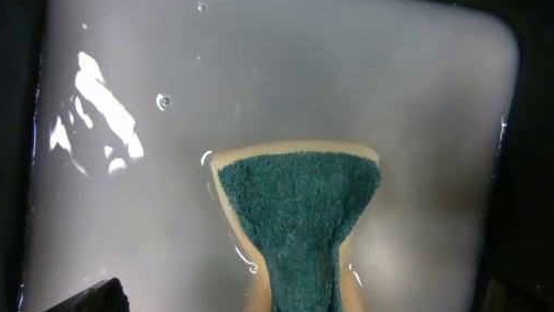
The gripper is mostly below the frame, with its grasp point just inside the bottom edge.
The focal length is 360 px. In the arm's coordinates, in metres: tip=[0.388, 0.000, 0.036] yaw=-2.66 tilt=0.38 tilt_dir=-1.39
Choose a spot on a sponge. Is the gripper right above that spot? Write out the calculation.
Sponge: pixel (297, 247)
Going straight down, the gripper lands at: (299, 281)
Error right in the image ≈ -0.001 m
Error up in the image ≈ 0.011 m
Image right, in the arm's axes = (cos(yaw), sin(yaw)) = (cos(-2.66), sin(-2.66)) = (-0.886, -0.463)
Image up, in the arm's axes = (-sin(yaw), cos(yaw)) = (0.463, -0.886)
Move = error right × image right + error up × image up = -0.001 × (-0.886, -0.463) + 0.011 × (0.463, -0.886) = (0.006, -0.009) m
Target = tip + move = (0.388, 0.000) + (0.006, -0.009) = (0.394, -0.009) m
Length of the move = √(0.006² + (-0.009)²) = 0.011 m
Lined up (within 0.02 m)? 0.011 < 0.02, so yes
